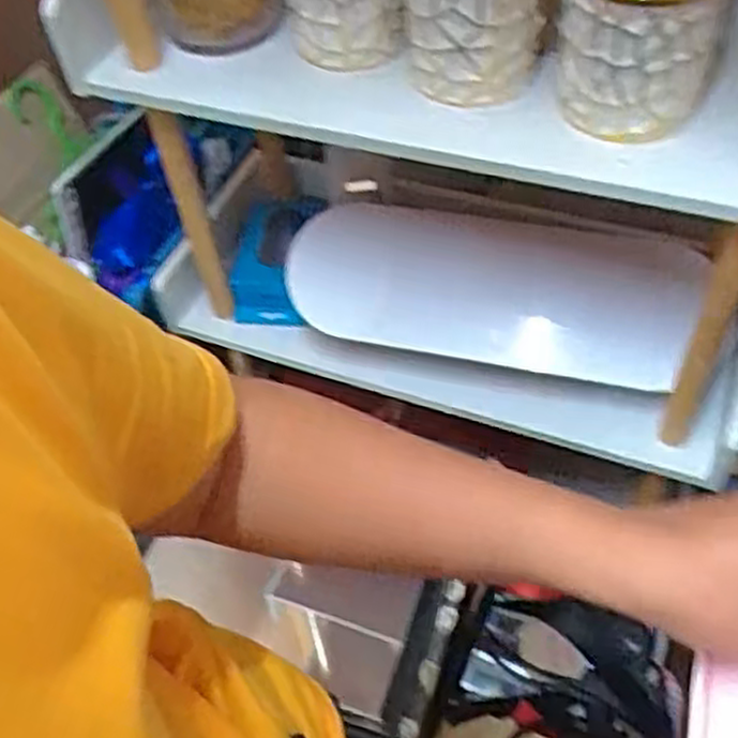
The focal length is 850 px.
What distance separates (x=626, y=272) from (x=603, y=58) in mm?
317

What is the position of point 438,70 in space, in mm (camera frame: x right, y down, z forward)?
(55, -235, 666)

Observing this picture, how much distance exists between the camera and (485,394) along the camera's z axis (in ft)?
2.82

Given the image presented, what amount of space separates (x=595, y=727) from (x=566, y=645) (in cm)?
8.9

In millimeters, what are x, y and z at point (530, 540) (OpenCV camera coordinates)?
(72, 76, 375)

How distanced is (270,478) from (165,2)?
0.52 metres

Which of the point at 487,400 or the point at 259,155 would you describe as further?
the point at 259,155

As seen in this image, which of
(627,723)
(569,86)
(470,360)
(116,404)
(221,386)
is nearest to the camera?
(116,404)

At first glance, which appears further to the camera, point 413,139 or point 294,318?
point 294,318

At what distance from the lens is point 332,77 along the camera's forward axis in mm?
730

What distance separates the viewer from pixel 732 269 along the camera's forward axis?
0.73m

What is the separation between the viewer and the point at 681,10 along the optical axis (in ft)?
1.77

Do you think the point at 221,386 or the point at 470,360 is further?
the point at 470,360

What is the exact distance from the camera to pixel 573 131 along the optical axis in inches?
24.87

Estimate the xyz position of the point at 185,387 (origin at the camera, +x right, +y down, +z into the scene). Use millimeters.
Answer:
(-74, 7, 342)

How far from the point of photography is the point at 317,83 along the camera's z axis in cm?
72.8

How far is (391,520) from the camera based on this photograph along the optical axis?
1.312 ft

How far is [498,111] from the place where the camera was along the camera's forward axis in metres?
0.66

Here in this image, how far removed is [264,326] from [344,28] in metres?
0.36

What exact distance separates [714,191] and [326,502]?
353 mm

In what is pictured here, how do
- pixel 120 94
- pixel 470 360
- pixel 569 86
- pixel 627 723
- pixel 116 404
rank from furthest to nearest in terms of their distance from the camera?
pixel 627 723 > pixel 470 360 > pixel 120 94 > pixel 569 86 > pixel 116 404

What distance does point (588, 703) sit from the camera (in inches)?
36.56

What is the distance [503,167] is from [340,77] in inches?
7.78
